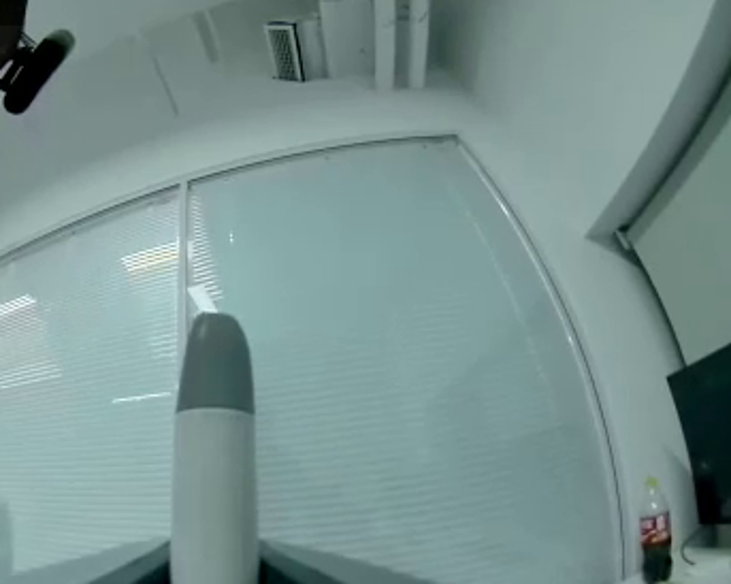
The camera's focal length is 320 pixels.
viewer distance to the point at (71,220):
106.3 centimetres
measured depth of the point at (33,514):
43.7 centimetres
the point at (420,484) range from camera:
70.0 centimetres
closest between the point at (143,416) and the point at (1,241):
the point at (143,416)
